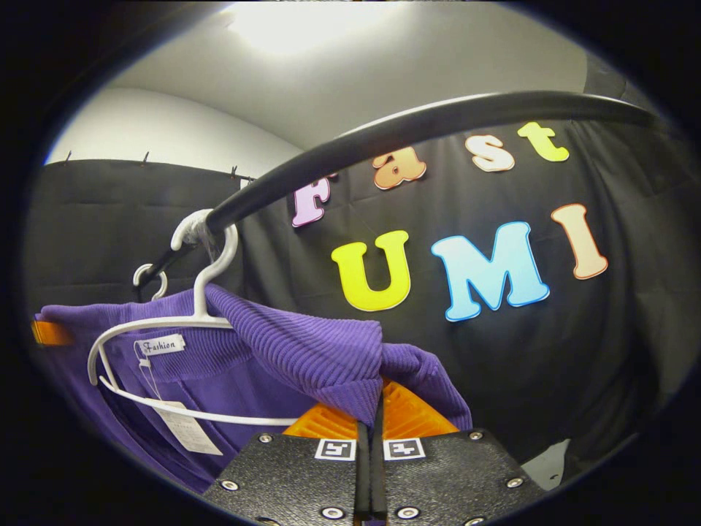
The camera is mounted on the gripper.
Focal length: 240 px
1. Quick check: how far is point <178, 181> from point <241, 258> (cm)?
67.5 centimetres
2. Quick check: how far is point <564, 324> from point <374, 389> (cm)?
87.4 centimetres
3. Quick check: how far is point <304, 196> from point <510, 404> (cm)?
144.9 centimetres
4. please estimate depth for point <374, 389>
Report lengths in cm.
10.4 centimetres
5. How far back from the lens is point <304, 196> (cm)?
119.3 centimetres
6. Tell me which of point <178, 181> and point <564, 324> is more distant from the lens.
Point <178, 181>
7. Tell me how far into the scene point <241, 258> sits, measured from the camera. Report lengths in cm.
121.7 centimetres
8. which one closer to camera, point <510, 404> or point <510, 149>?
Point <510, 404>
